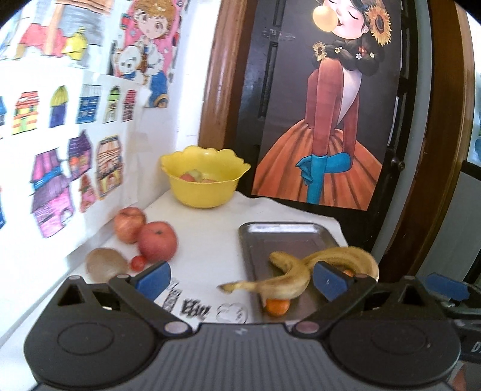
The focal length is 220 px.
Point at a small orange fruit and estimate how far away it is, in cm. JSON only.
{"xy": [277, 307], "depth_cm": 27.7}
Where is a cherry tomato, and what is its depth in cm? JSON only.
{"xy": [138, 263], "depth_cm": 30.6}
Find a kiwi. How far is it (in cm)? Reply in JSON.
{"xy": [105, 265], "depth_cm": 25.8}
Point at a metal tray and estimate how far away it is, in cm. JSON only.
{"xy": [283, 233], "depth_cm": 48.4}
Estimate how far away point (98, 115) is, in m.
0.28
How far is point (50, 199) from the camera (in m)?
0.21
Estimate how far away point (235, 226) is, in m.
0.49
